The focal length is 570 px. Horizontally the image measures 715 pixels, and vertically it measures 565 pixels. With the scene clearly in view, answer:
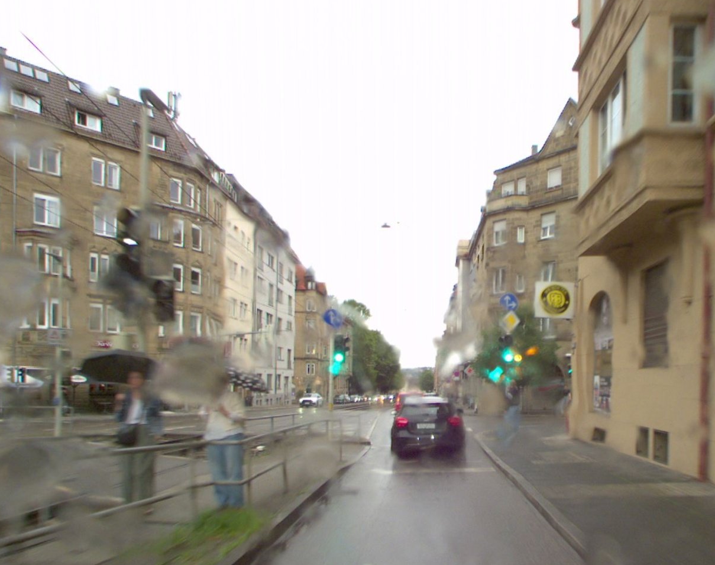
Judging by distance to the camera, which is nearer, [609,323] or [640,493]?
[640,493]

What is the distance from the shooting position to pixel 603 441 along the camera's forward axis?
13.0 m

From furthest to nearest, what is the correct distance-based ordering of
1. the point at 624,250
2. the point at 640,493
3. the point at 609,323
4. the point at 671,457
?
the point at 609,323
the point at 624,250
the point at 671,457
the point at 640,493

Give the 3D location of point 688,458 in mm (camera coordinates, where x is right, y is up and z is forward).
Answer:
(5381, -2777, 8416)

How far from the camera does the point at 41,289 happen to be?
40.0 m

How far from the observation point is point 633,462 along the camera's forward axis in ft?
32.2

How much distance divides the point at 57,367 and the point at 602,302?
37461 mm

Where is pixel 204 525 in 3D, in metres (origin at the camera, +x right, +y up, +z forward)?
(-1.50, -2.39, 5.58)

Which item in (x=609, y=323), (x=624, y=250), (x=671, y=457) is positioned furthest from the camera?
(x=609, y=323)

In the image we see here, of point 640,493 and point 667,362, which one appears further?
point 667,362

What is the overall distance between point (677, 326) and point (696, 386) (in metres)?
1.26

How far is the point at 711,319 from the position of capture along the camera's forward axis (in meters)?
8.09

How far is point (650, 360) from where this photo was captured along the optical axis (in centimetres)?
1054

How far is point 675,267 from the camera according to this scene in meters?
9.61

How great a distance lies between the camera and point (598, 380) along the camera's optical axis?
14.3 m

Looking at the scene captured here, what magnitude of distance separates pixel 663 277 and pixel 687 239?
5.02 ft

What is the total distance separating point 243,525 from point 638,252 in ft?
31.0

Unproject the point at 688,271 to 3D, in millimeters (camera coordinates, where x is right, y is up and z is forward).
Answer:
(5386, 191, 8908)

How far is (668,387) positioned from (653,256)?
2.58 metres

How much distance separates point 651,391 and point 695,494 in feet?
11.8

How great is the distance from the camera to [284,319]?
247ft

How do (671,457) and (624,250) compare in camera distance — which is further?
(624,250)

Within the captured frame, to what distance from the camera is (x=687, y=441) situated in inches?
334
